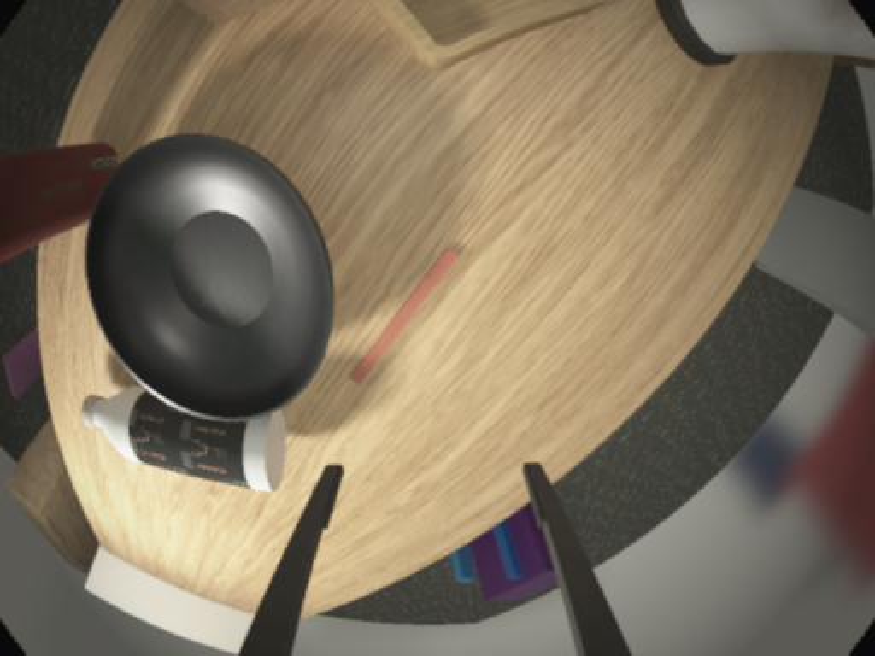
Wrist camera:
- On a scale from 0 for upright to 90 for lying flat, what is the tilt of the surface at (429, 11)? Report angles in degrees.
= 90
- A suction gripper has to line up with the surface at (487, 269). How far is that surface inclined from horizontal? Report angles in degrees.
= 0
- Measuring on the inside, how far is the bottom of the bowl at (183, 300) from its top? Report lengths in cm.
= 4.3
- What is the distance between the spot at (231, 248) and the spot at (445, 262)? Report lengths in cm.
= 12.9
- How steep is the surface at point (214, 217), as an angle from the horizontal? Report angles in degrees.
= 2
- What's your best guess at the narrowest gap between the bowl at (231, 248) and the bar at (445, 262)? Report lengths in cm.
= 4.0
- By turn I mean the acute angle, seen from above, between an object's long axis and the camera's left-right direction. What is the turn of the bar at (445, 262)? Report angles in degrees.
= 52
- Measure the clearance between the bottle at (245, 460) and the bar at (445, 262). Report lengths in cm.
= 5.9
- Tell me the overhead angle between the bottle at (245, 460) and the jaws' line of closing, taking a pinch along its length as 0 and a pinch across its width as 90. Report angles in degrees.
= 10
